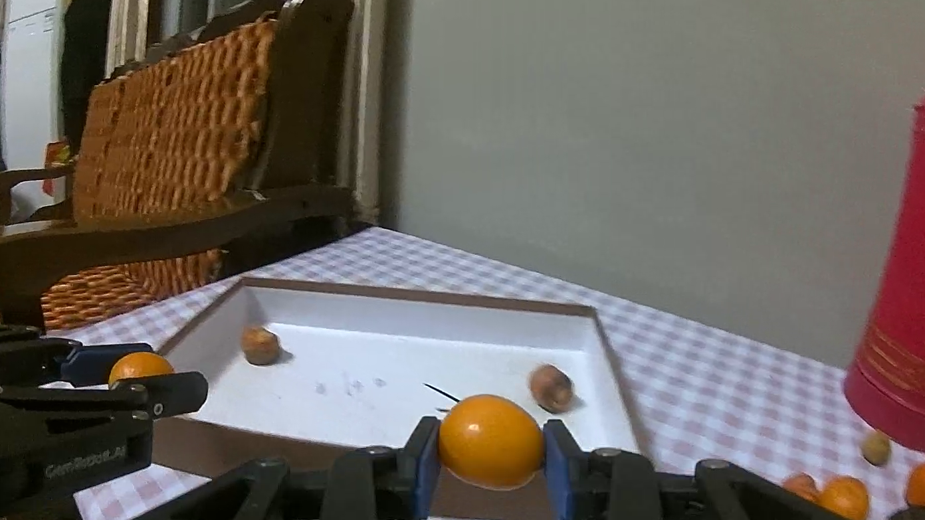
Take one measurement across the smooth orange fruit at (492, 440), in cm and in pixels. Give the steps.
Physical size ≈ 2.5 cm
Endpoints: (477, 485), (506, 399)
Size in the image = sqrt((506 - 477)^2 + (485 - 399)^2) = 91 px
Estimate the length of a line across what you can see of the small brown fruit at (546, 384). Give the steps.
Physical size ≈ 3.8 cm
Endpoints: (533, 371), (569, 407)
Size in the image = sqrt((569 - 533)^2 + (407 - 371)^2) = 51 px
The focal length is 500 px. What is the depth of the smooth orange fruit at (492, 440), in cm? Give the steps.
Distance from the camera = focal length * physical size / size in the image = 500 * 2.5 / 91 = 13.7 cm
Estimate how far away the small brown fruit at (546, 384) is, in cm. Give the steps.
Distance from the camera = focal length * physical size / size in the image = 500 * 3.8 / 51 = 37.3 cm
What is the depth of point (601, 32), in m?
0.523
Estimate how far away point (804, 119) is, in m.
0.423
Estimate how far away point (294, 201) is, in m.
0.648
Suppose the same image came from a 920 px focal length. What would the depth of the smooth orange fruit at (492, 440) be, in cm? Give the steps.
Distance from the camera = focal length * physical size / size in the image = 920 * 2.5 / 91 = 25.3 cm
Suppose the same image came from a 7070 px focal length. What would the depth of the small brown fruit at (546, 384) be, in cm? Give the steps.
Distance from the camera = focal length * physical size / size in the image = 7070 * 3.8 / 51 = 526.8 cm
